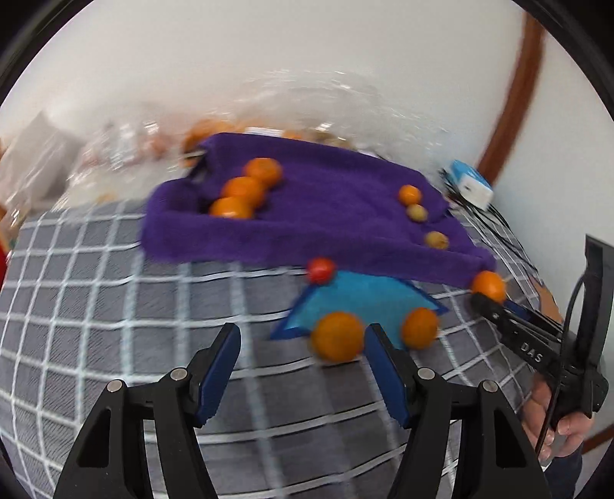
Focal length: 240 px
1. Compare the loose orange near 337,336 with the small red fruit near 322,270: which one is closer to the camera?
The loose orange
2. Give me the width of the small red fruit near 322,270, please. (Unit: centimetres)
2.2 cm
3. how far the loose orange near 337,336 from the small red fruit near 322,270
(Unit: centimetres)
5.7 cm
